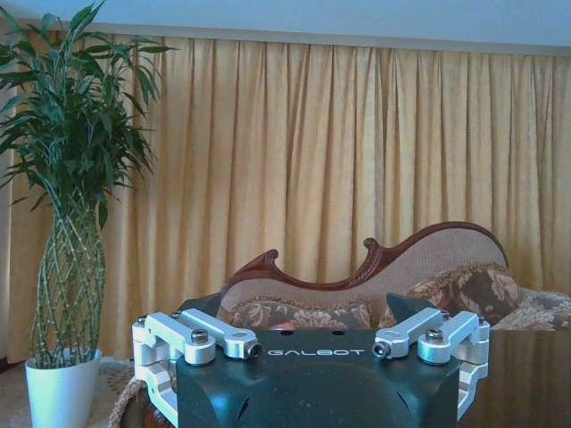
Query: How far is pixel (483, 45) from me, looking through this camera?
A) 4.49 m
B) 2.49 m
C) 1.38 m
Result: B
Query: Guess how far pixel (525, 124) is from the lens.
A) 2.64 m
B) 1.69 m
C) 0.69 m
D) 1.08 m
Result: A
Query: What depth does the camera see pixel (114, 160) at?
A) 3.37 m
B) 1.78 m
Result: B
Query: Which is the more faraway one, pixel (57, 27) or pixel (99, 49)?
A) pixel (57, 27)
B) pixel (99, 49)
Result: A
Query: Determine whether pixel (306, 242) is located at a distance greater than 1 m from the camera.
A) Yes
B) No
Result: A
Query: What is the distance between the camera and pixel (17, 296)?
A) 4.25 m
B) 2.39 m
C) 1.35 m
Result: B
